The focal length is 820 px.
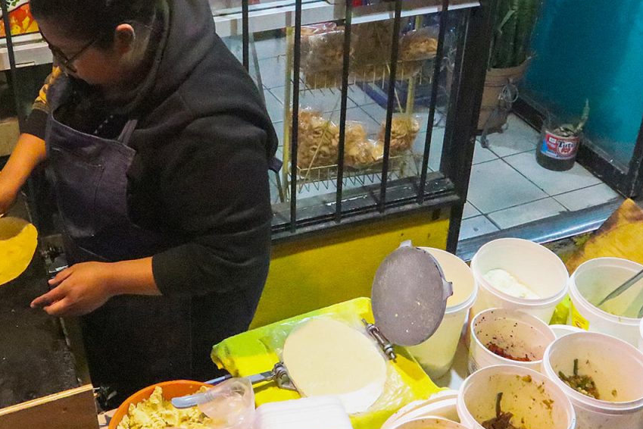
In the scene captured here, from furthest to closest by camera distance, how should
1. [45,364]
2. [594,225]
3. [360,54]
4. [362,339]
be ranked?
[594,225], [360,54], [362,339], [45,364]

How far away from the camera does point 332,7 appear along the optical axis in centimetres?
218

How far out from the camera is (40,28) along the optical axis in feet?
4.66

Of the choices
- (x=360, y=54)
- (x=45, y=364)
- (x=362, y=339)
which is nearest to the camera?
(x=45, y=364)

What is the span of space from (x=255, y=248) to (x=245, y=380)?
0.28 m

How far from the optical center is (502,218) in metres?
3.63

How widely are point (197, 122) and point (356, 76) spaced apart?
3.31 feet

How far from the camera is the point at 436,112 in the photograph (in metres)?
2.59

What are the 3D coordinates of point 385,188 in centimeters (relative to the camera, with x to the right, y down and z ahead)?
(19, -8, 248)

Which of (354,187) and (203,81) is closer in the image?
(203,81)

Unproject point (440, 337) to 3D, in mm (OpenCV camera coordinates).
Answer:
(228, 237, 1591)

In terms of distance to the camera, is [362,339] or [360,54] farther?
[360,54]

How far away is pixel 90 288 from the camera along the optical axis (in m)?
1.52

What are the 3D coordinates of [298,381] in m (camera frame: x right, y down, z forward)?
(-0.04, 0.31, 1.52)

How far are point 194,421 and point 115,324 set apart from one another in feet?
1.65

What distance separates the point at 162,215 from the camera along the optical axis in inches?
64.0

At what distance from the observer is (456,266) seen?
1725 mm

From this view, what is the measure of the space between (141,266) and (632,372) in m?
0.93

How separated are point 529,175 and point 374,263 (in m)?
1.59

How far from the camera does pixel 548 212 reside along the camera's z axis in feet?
12.1

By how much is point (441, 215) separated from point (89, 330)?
48.5 inches

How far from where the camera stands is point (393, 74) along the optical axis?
7.56ft

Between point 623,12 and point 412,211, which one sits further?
point 623,12
